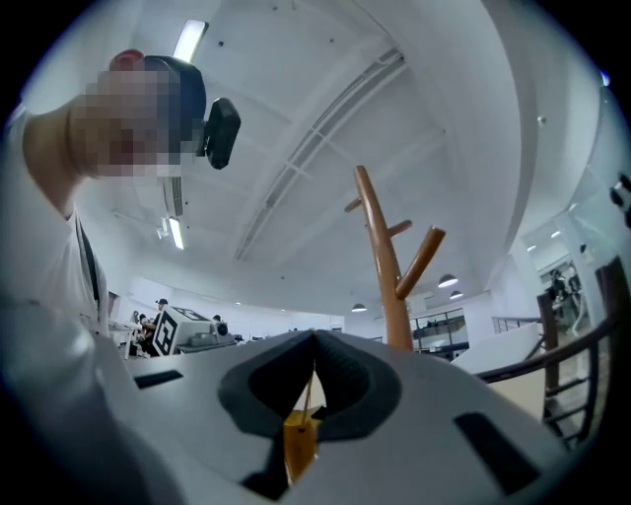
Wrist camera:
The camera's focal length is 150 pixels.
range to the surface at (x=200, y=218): 287.3cm
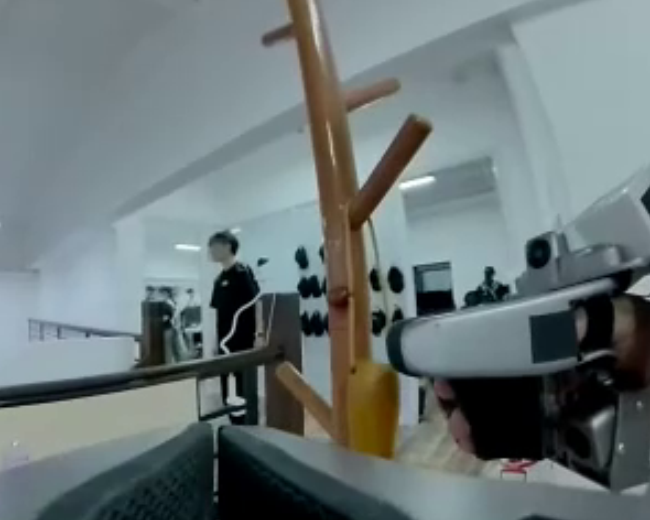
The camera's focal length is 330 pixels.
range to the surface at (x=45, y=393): 66.4cm
